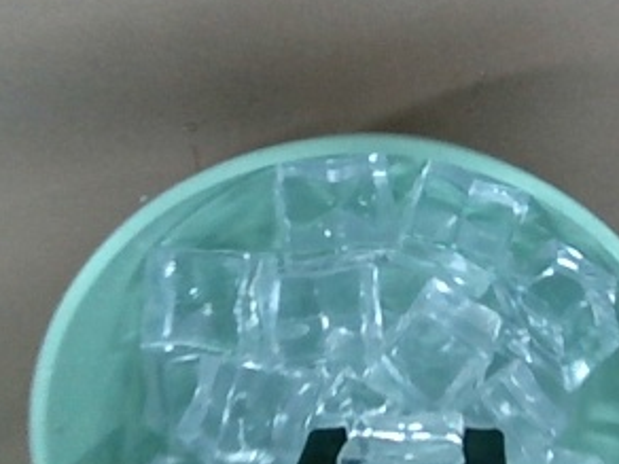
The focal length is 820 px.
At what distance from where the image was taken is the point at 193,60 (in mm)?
197

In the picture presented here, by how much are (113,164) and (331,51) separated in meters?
0.060

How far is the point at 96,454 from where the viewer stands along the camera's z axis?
18.6 centimetres

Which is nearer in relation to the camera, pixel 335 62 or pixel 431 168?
pixel 431 168

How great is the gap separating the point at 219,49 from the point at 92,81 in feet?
0.103

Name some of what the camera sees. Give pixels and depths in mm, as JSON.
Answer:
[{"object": "ice", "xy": [437, 344], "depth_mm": 175}, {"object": "mint-green bowl", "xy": [90, 333], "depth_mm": 180}]

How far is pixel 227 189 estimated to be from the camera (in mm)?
179

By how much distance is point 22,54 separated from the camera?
0.665 feet

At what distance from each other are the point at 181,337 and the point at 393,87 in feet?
0.241

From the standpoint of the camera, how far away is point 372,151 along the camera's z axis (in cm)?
16.6

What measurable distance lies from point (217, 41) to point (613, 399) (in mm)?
120

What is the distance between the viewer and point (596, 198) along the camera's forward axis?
0.635 ft

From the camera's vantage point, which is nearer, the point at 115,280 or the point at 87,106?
the point at 115,280

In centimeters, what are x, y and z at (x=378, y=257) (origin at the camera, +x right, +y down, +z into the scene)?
(1.5, 0.5, 17.7)

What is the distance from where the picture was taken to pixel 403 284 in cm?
17.6

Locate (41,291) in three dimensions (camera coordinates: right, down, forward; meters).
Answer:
(-0.066, 0.014, 0.223)

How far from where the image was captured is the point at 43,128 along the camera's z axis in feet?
0.683

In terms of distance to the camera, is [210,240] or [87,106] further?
[87,106]
